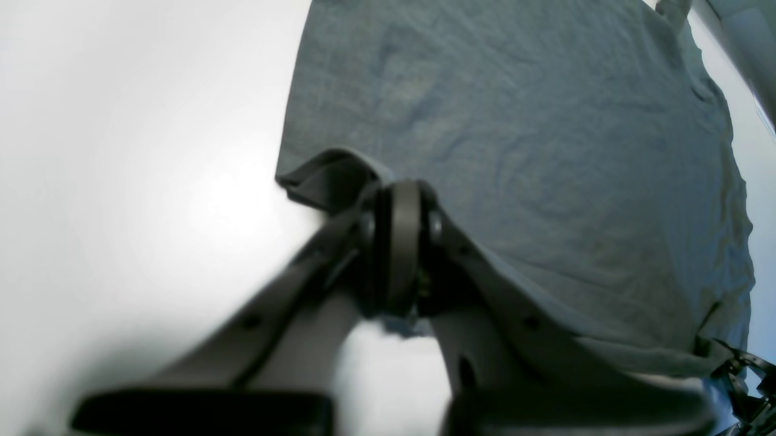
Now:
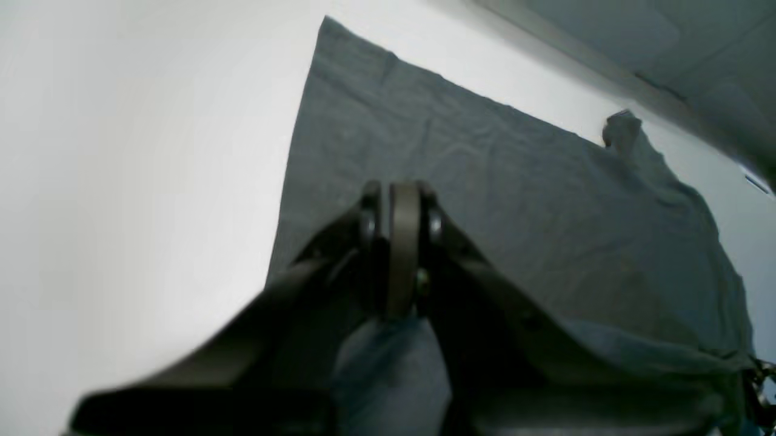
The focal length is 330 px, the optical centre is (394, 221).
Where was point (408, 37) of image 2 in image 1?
out of view
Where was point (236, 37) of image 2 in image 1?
out of view
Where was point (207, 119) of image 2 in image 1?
out of view
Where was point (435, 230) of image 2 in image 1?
on the gripper
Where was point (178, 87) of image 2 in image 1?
out of view
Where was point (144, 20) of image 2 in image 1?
out of view
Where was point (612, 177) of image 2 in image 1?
[658, 45]
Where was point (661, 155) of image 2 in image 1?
[704, 47]
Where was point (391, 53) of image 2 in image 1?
out of view
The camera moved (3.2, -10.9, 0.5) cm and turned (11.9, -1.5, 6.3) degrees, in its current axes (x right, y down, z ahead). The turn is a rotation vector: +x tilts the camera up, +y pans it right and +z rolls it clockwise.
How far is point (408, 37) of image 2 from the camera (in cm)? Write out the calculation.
Match in image 1: out of view, so can't triangulate
Depth ~ 34.8 cm
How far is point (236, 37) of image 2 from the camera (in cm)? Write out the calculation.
Match in image 1: out of view, so can't triangulate
Depth ~ 26.1 cm
